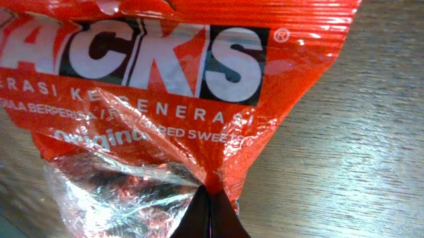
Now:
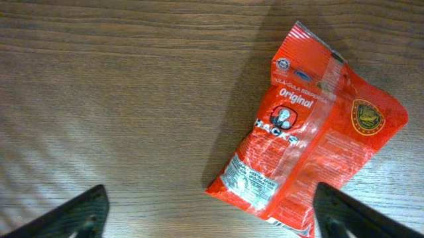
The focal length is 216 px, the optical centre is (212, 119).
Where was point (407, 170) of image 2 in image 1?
out of view
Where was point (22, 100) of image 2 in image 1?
out of view
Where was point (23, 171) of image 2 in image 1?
[22, 156]
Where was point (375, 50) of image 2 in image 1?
out of view
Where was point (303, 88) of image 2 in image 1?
out of view
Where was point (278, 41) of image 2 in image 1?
out of view
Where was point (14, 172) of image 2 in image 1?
[14, 156]
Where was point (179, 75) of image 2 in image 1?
out of view
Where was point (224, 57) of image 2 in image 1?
out of view
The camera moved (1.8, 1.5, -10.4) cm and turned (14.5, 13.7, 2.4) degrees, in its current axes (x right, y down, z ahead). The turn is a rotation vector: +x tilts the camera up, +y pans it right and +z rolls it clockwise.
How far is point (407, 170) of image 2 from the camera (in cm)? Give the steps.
Same point in image 1: out of view, so can't triangulate
Depth ≈ 20.8 cm
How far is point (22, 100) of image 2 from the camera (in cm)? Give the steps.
Same point in image 1: out of view, so can't triangulate
Depth ≈ 18.5 cm
